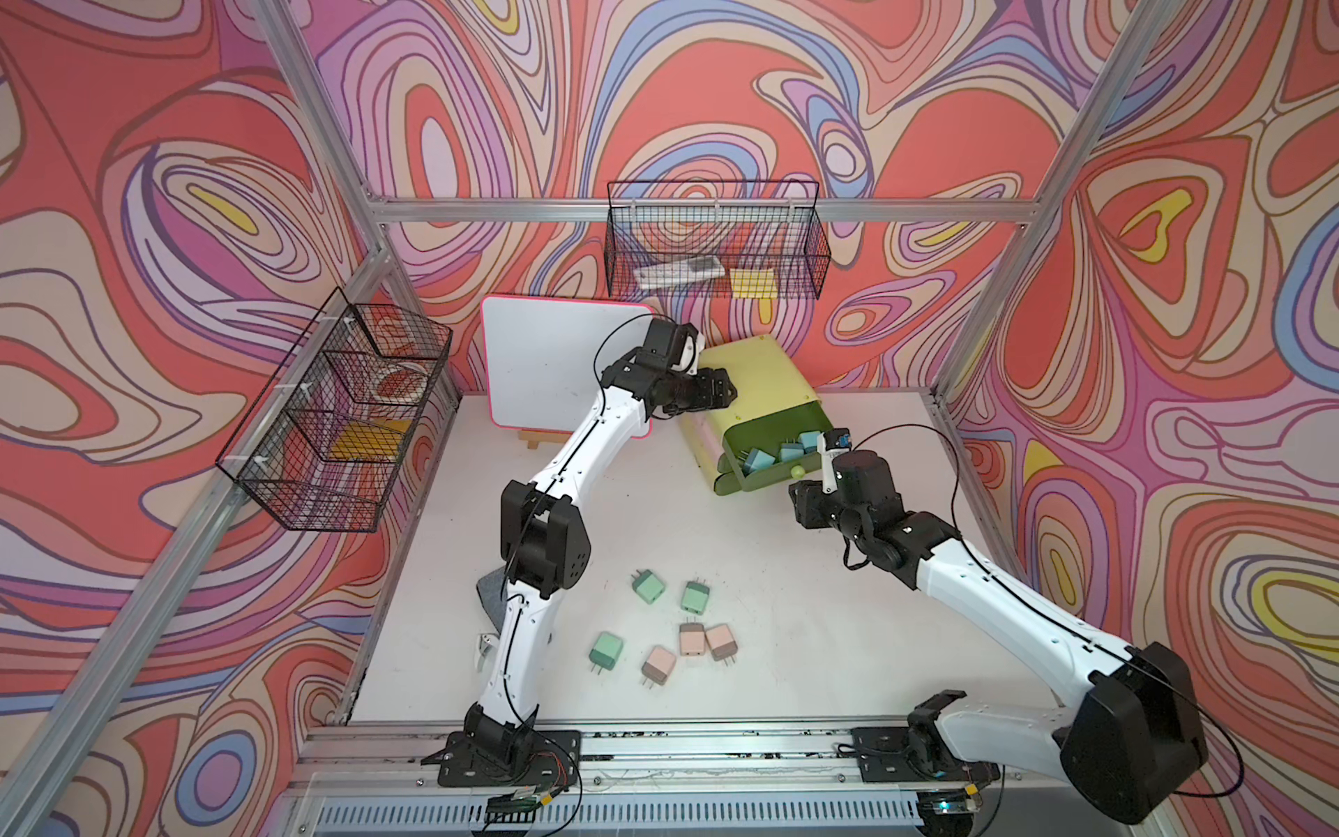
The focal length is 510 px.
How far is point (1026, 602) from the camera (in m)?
0.487
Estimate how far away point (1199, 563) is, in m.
0.648
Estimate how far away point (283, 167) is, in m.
0.731
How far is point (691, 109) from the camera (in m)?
0.819
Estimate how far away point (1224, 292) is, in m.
0.618
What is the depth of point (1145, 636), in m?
0.724
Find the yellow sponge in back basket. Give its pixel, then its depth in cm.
(761, 282), 92.8 cm
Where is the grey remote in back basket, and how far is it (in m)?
(679, 271), 0.905 m
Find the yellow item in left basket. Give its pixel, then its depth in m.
(356, 439), 0.727 m
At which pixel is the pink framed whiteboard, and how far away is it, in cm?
(545, 360), 104.1 cm
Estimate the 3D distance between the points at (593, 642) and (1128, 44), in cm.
119.1
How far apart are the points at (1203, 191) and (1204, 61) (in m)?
0.163
